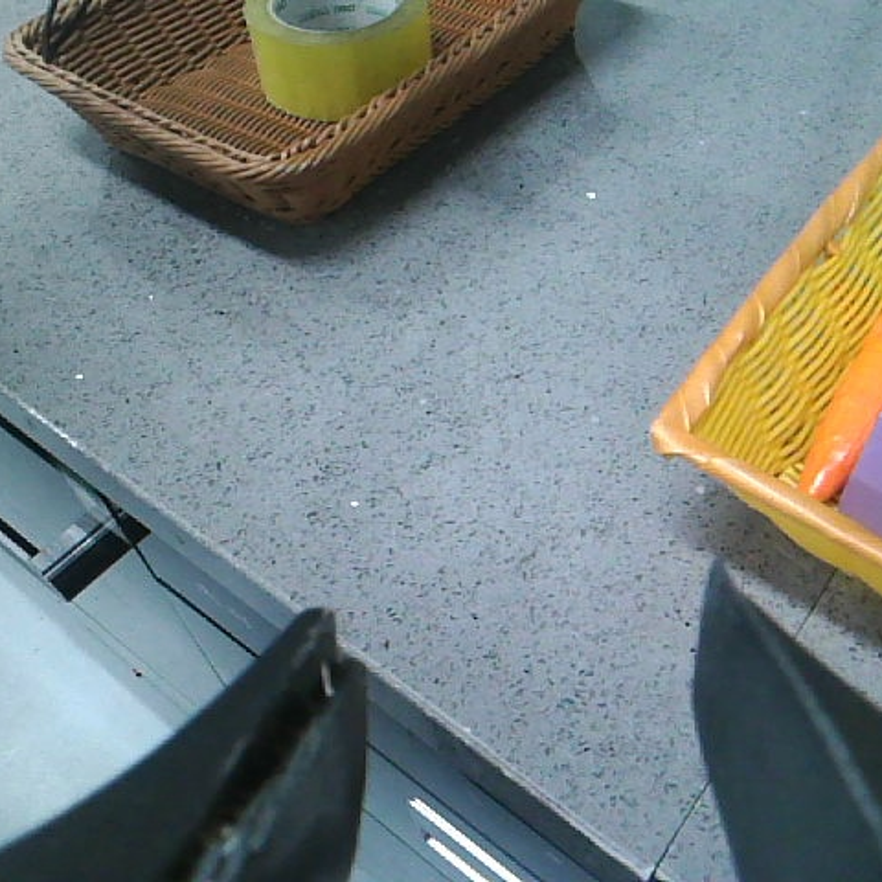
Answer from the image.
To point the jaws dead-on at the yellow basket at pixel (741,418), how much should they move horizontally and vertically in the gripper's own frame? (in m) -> 0.086 metres right, then 0.051 metres down
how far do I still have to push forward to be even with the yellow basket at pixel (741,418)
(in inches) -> 9.0 inches
